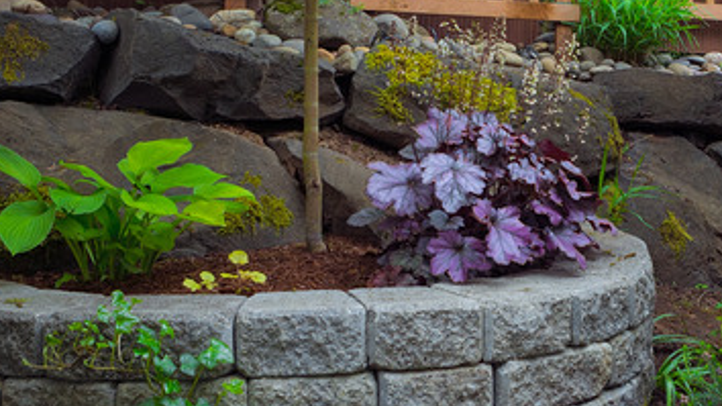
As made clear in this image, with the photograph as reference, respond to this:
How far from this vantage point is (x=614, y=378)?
9.28 feet

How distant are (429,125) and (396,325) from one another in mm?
898

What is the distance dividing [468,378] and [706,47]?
3915 millimetres

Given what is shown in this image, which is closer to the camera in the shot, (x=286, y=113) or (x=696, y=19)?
(x=286, y=113)

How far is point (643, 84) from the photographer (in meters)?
4.39

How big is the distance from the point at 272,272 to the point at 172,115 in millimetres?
1066

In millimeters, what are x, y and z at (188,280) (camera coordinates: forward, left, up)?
(2644, 464, -208)

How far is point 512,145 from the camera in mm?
3053

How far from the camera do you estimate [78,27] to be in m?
3.76

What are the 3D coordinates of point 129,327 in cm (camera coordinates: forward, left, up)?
(229, 53, -29)

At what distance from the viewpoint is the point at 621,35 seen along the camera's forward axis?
487 cm

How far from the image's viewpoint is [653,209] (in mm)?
4053

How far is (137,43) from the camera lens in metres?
3.67

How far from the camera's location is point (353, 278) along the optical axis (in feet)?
9.84

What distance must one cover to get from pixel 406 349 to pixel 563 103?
1.95m

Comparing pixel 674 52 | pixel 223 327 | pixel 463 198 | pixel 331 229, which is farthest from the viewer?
pixel 674 52

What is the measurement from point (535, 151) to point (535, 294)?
0.63 metres

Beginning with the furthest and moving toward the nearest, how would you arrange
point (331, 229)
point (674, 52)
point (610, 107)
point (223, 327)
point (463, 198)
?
point (674, 52)
point (610, 107)
point (331, 229)
point (463, 198)
point (223, 327)

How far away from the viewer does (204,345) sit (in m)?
2.40

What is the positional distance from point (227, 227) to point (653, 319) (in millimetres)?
1501

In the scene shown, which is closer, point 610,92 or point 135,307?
point 135,307

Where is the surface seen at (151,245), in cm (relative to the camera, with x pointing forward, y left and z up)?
(288, 61, -12)
